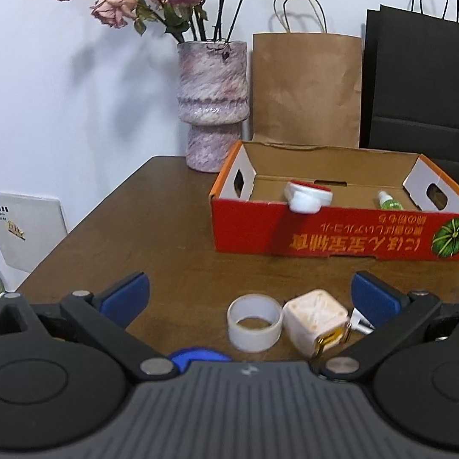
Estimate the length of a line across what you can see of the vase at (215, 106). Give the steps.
Real size ≈ 12.5 cm
Endpoints: (178, 106), (249, 106)
Size in the image = 249 - 178 = 71 px
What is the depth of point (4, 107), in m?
0.693
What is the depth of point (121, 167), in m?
0.730
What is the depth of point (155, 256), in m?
0.350
